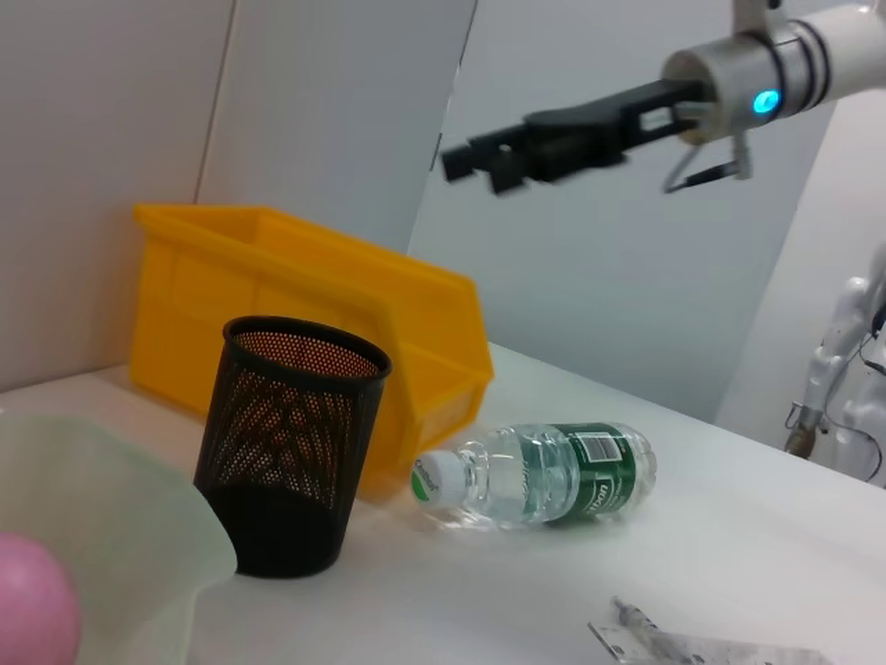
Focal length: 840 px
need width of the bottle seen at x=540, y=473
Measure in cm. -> 5.7 cm.
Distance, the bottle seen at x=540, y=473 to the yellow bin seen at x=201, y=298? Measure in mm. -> 232 mm.
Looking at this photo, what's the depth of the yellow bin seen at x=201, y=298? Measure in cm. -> 52.2 cm.
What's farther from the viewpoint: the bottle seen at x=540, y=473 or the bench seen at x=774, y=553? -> The bench.
